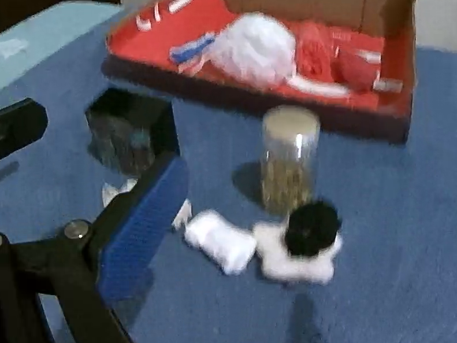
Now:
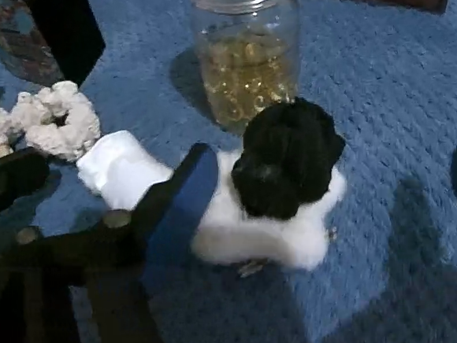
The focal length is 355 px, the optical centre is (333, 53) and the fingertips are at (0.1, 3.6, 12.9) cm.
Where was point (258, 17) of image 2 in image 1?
[300, 157]
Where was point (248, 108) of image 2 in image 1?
[288, 202]
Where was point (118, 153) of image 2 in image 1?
[213, 223]
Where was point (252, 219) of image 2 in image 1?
[293, 257]
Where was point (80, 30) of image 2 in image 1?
[170, 146]
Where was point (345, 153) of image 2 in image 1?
[341, 227]
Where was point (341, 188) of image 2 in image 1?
[339, 245]
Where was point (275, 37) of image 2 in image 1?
[306, 166]
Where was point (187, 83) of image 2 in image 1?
[243, 185]
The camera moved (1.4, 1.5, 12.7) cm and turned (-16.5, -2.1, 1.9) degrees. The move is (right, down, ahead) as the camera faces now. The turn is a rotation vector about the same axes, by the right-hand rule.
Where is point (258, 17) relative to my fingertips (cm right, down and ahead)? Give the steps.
Same point in image 1: (300, 157)
Lens distortion: small
Corrected for the turn = (300, 157) rotated by (16.5, 2.1, -1.9) degrees = (316, 53)
Shift in x = 316 - 258 = 58 px
Pixels from centre = 316 - 333 = -17 px
Depth = (focal length * move right - pixels from centre * move ahead) / shift = (355 * 1.4 - (-17) * 12.7) / 58 = (497 - (-215.9)) / 58 = 712.9 / 58 = 12.3 cm
Right of the camera = (x - centre x) * depth / focal length = (258 - 333) * 12.3 / 355 = -2.6 cm
Down from the camera = (y - centre y) * depth / focal length = (17 - 53) * 12.3 / 355 = -1.2 cm
Offset = (right, down, depth) - fingertips = (-2.6, -1.2, 12.3) - (0.1, 3.6, 12.9) = (-2.7, -4.8, -0.6) cm
Would the fingertips close on that exact spot? no
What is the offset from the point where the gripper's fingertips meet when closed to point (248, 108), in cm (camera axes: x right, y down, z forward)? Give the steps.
Same point in image 1: (288, 202)
Lens distortion: large, but it has little effect on this depth
Corrected for the turn = (288, 202) rotated by (16.5, 2.1, -1.9) degrees = (307, 93)
Shift in x = 307 - 248 = 59 px
Pixels from centre = 307 - 333 = -26 px
Depth = (focal length * move right - pixels from centre * move ahead) / shift = (355 * 1.4 - (-26) * 12.7) / 59 = (497 - (-330.2)) / 59 = 827.2 / 59 = 14.0 cm
Right of the camera ~ -3.5 cm
Down from the camera ~ 2.2 cm
Offset = (right, down, depth) - fingertips = (-3.5, 2.2, 14.0) - (0.1, 3.6, 12.9) = (-3.6, -1.4, 1.1) cm
Would the fingertips close on that exact spot? maybe
